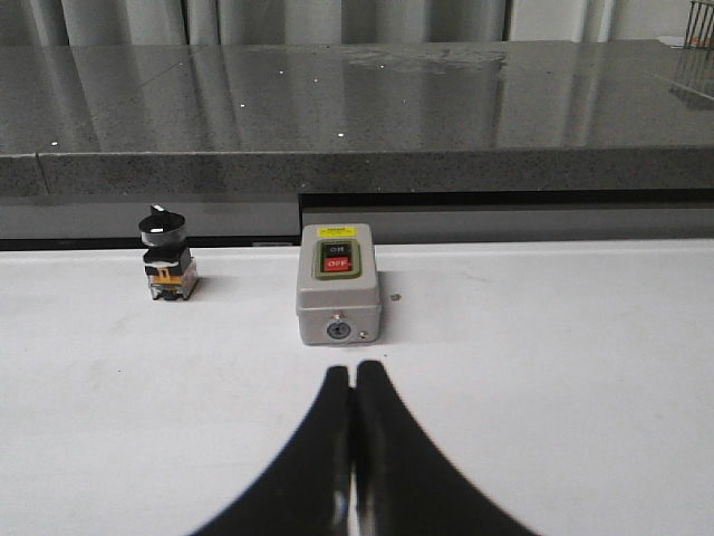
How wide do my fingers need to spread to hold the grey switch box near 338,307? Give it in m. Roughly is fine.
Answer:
0.06 metres
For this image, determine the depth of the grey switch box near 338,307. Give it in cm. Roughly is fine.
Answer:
38 centimetres
